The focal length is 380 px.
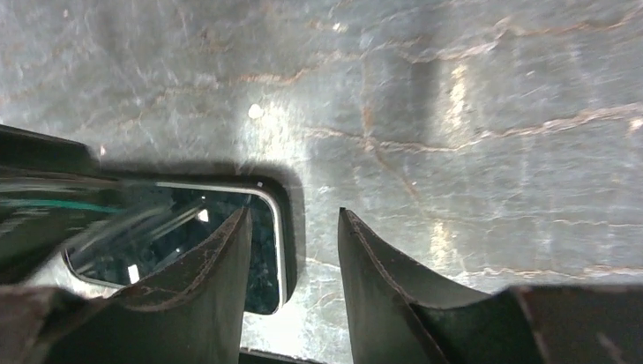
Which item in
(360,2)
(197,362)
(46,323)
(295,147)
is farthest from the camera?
(295,147)

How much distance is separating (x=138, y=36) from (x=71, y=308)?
183 millimetres

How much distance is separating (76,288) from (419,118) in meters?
0.251

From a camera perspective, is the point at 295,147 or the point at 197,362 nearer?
the point at 197,362

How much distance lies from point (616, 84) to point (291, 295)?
0.575 ft

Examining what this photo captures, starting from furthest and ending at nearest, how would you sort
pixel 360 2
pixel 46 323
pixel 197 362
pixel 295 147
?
1. pixel 295 147
2. pixel 360 2
3. pixel 197 362
4. pixel 46 323

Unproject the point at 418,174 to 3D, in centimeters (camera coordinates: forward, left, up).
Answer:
(17.8, -4.4, 0.3)

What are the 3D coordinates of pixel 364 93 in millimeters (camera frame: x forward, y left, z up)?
(171, -19, 40)

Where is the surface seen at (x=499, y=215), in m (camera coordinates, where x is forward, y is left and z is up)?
(0.178, -0.081, -0.015)

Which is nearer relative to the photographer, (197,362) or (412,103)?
(197,362)

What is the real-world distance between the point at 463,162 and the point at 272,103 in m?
0.091

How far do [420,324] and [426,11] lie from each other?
0.139 m

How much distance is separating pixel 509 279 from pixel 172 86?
191mm

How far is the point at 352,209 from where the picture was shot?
19.1 centimetres

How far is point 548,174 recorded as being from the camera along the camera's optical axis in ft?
0.549

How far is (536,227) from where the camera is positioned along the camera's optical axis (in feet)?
0.578

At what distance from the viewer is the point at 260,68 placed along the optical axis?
176 millimetres

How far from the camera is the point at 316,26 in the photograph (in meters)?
0.165

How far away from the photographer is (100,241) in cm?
21.9

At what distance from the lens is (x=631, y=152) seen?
15.8 cm

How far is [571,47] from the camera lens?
14.9cm

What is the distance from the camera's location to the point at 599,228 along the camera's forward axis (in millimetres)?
171

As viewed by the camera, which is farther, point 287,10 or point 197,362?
point 287,10
